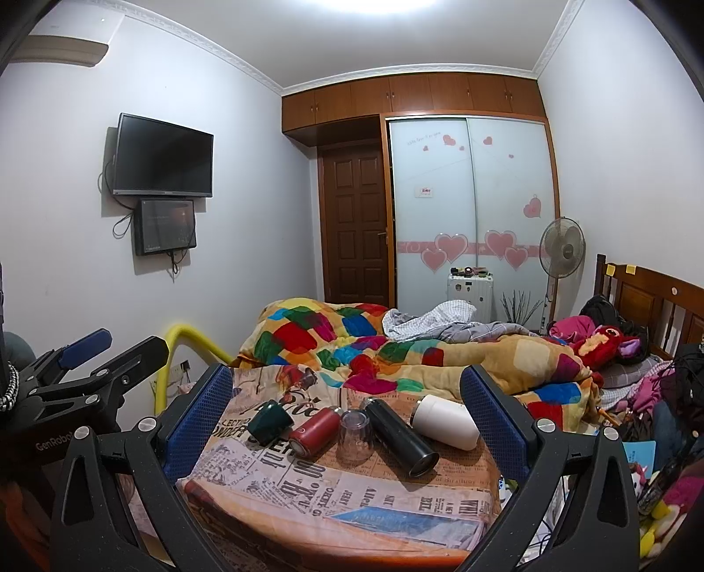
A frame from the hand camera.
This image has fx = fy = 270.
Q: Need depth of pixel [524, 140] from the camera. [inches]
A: 69.8 inches
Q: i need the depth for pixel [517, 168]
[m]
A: 1.872 metres
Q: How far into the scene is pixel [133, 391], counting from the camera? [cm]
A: 109.3 centimetres
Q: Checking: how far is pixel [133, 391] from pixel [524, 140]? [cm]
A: 346.3 centimetres
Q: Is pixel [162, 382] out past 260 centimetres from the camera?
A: no
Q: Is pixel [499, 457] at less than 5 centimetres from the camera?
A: no
